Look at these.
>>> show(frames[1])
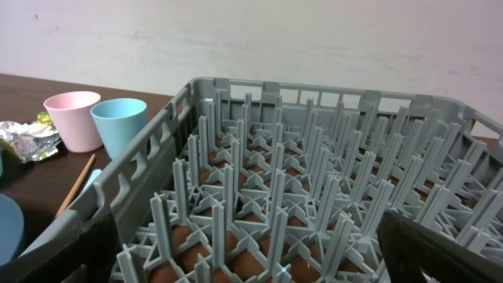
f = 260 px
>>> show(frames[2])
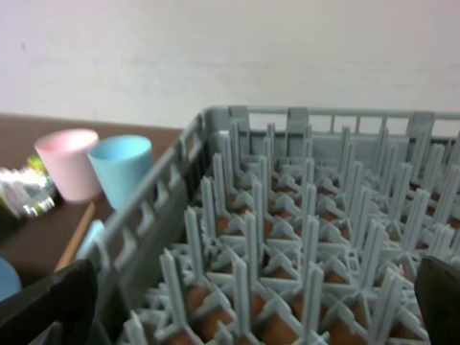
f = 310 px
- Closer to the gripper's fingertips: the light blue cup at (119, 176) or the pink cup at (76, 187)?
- The light blue cup
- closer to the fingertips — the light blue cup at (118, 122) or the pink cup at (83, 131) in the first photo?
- The light blue cup
